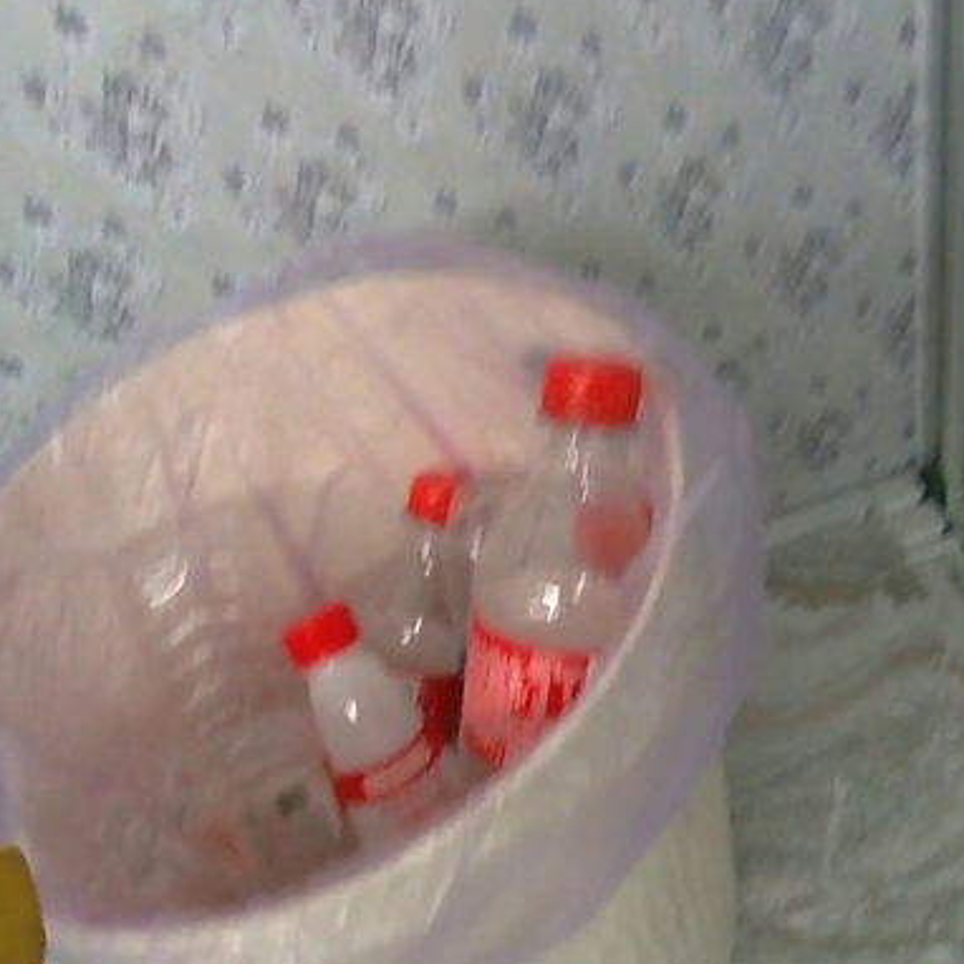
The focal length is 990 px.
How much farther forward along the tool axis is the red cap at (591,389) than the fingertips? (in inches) 8.1in in the pointing direction.
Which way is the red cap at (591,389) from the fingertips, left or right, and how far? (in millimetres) Should be 24mm right.
